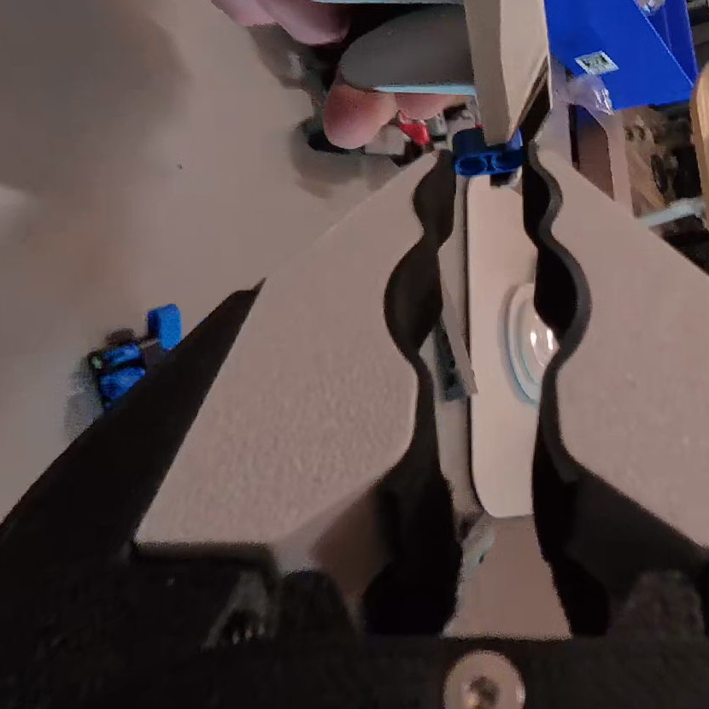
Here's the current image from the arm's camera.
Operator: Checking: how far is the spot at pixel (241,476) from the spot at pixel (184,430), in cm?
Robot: 1.0
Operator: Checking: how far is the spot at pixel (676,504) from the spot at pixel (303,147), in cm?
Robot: 29.6
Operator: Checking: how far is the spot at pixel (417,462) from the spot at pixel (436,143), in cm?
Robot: 32.6
